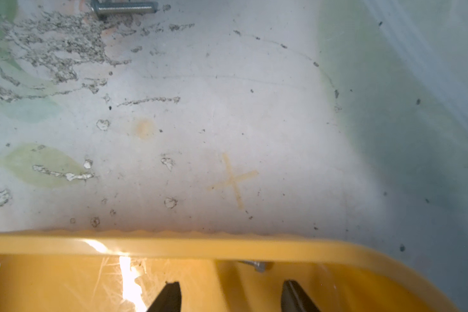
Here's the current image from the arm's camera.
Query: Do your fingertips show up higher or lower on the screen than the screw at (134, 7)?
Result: Lower.
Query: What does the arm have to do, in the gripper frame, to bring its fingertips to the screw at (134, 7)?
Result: 6.2 centimetres left, 11.3 centimetres up and 10.9 centimetres forward.
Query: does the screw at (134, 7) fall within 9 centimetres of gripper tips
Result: Nope.
